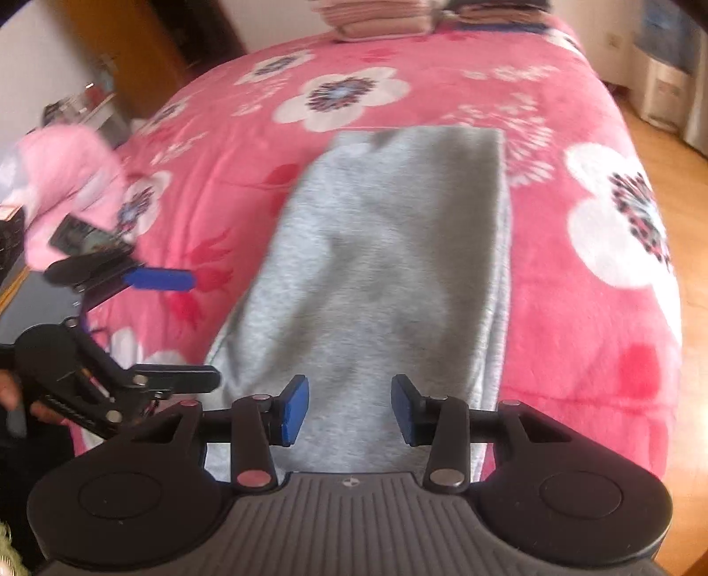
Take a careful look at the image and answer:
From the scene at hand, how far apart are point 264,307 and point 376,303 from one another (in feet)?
0.307

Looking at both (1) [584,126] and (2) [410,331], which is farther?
(1) [584,126]

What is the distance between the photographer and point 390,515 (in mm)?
46

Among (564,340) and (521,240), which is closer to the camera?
(564,340)

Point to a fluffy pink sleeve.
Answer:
[62,186]

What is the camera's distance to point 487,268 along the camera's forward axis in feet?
0.697

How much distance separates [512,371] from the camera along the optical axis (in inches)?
8.25

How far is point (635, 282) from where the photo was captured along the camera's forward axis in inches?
8.06

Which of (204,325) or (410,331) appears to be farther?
(204,325)

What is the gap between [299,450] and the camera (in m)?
0.202

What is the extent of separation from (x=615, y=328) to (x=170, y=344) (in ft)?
1.395

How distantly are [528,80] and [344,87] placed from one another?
326 millimetres

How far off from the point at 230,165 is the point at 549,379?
1.665 ft

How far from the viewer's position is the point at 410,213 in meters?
0.285

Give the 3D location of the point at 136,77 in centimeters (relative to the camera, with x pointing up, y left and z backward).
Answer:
(154.6, 148.4, -149.0)

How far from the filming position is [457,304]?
21.6 cm

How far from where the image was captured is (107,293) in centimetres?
18.8

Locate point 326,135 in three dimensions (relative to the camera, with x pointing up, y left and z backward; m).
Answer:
(0.243, 0.037, -0.433)
